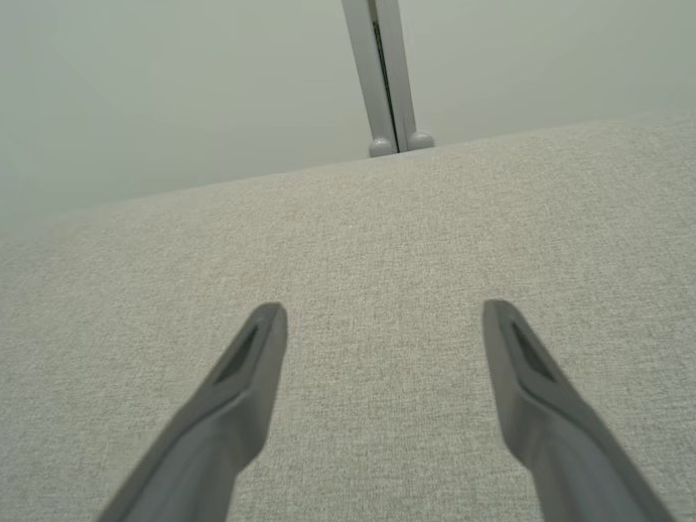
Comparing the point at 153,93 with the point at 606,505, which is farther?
the point at 153,93

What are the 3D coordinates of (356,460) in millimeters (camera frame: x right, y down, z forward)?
(4, 90, 220)

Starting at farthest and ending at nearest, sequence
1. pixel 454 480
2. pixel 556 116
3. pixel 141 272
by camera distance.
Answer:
pixel 556 116, pixel 141 272, pixel 454 480

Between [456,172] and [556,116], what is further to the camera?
[556,116]

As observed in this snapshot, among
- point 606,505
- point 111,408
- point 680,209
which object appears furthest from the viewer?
point 680,209

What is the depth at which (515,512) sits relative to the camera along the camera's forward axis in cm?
18.8

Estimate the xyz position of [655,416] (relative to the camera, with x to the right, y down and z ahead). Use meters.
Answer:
(0.132, 0.067, 0.204)

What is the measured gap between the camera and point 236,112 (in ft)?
2.708

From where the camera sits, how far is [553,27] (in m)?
0.701

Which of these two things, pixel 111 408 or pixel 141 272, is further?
pixel 141 272

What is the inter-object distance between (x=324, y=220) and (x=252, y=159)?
0.530 metres

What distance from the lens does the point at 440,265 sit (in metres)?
0.308

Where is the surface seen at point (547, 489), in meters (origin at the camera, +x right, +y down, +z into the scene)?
(0.031, 0.035, 0.073)

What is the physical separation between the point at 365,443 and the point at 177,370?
126mm

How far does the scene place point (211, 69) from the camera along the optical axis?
2.578 feet

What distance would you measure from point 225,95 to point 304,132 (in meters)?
0.138

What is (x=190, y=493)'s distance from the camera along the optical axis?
0.066m

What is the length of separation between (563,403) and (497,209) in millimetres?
282

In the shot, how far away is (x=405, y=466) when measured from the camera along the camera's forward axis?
21.2cm

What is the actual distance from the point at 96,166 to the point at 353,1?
21.15 inches

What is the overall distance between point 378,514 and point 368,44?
27.30 inches

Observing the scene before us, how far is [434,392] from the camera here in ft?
0.776

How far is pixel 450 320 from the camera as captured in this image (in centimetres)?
26.9
